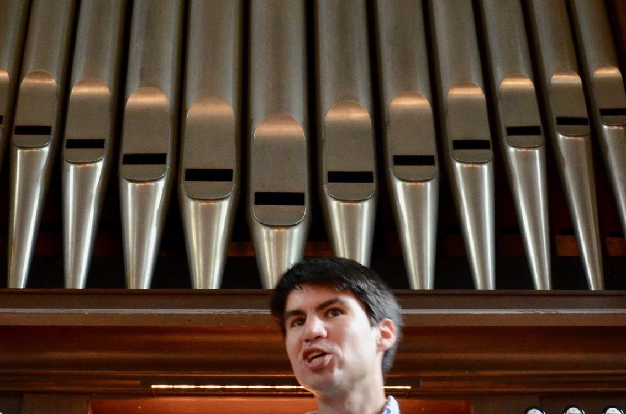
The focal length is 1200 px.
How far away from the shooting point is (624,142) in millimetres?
4325

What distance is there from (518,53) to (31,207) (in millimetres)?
1934

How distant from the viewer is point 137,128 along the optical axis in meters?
4.29

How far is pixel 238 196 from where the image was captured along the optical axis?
4.23 metres

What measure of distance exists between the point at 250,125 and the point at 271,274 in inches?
32.2

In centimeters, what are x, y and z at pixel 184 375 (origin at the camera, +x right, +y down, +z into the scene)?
(-39, 51, 361)

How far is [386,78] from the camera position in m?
4.58

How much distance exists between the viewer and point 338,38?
15.6 ft

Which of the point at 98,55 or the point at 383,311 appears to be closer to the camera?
the point at 383,311

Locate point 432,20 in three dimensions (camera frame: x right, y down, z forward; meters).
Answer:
(0.48, -0.75, 4.93)

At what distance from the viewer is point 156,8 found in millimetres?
4864

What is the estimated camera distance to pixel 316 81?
4.70m

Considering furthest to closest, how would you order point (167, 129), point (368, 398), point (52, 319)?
point (167, 129) → point (52, 319) → point (368, 398)

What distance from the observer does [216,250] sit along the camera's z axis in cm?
393

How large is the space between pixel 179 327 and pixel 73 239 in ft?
1.92

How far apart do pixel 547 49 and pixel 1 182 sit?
213 centimetres

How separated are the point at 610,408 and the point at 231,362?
1148mm

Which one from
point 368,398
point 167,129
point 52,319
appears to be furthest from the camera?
point 167,129

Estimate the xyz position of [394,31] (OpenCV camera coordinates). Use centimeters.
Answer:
(32, -69, 478)

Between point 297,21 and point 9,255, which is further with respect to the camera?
point 297,21

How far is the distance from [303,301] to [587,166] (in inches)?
80.1

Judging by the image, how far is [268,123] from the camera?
4321 mm

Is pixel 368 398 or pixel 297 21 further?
pixel 297 21
